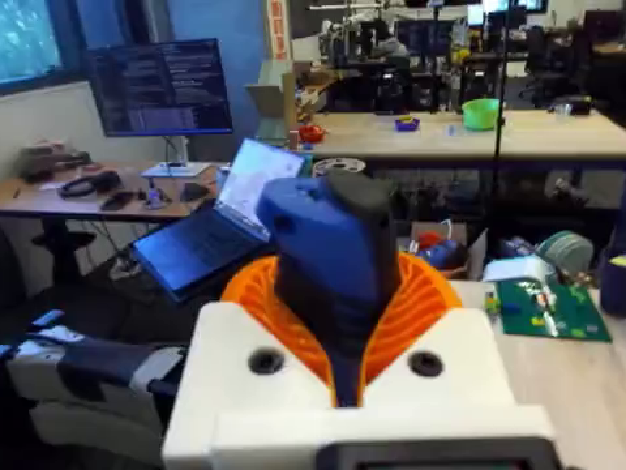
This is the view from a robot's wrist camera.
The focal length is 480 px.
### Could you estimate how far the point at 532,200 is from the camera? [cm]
About 213.6 centimeters

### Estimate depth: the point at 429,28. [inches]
About 164.3 inches

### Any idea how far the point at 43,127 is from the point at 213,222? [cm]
About 169.6 centimeters

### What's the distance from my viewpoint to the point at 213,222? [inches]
About 49.7 inches

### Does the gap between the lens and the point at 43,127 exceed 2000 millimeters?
Yes

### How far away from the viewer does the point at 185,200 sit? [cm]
About 171.3 centimeters

